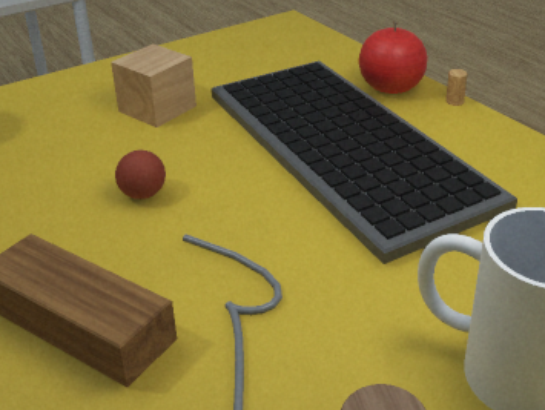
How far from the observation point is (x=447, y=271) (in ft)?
1.681

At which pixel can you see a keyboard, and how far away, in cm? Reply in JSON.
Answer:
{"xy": [363, 158], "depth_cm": 60.3}

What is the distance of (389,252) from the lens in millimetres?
513

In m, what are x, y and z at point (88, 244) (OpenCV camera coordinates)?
(-0.136, 0.029, 0.551)

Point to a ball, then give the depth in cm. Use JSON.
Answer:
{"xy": [140, 174], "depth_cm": 56.9}

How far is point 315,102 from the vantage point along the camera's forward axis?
0.688m

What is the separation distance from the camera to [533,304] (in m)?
0.361

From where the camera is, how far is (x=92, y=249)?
1.792ft

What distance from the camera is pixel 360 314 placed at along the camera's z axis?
0.482m

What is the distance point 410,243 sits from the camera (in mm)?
520

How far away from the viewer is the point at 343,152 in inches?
24.33
